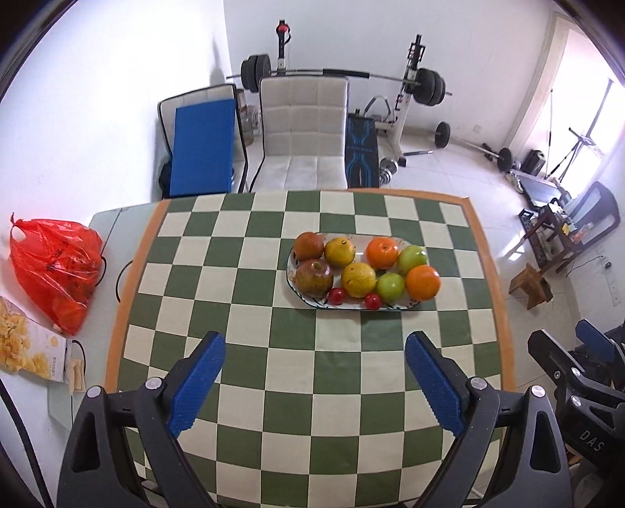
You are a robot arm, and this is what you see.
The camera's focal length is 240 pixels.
Point (x=452, y=303) — depth?
Maybe 43.5 cm.
Distance of point (x=493, y=140) relative to point (x=164, y=270)?
About 318.2 cm, straight-line.
What's the length of the vector from point (x=369, y=434) to point (x=452, y=303)?
Straight line: 30.2 cm.
Is it more than 300 cm from the camera to point (x=395, y=152)? Reply YES or NO.
NO.
Given point (x=490, y=156) and point (x=360, y=266), return the one farther from the camera.
It would be point (x=490, y=156).
How far into the scene is point (x=369, y=434), counting from the camera?
32.0 cm, roughly.
